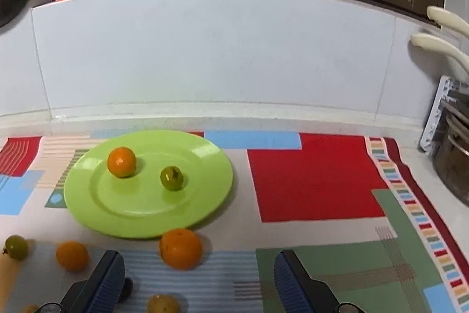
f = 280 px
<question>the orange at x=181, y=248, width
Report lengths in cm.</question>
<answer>3.9 cm</answer>
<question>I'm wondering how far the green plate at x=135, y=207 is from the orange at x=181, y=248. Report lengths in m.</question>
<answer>0.106 m</answer>
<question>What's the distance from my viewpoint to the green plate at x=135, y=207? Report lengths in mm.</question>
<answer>332 mm</answer>
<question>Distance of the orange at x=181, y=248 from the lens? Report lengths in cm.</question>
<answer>25.0 cm</answer>
